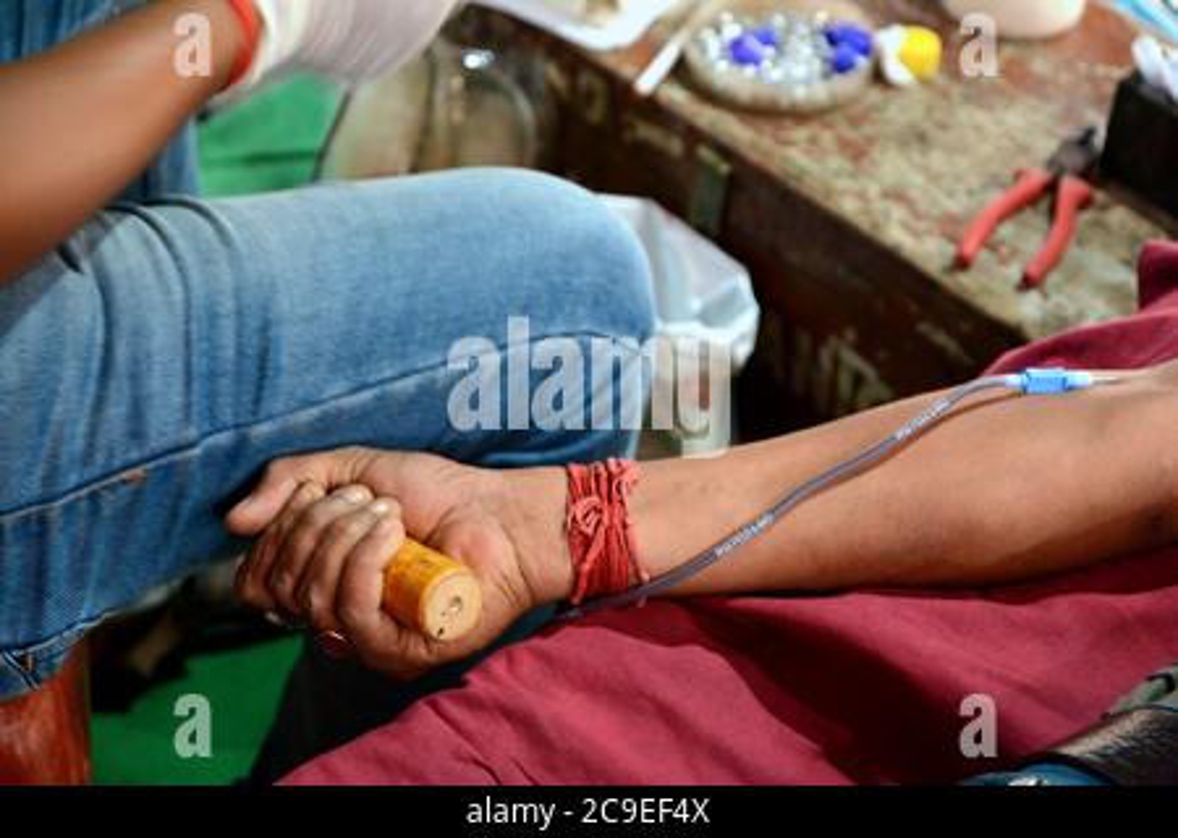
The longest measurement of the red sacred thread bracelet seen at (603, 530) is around 2.6 inches.
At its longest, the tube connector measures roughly 1.7 inches.
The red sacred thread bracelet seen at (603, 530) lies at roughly 45.1 inches from the camera.
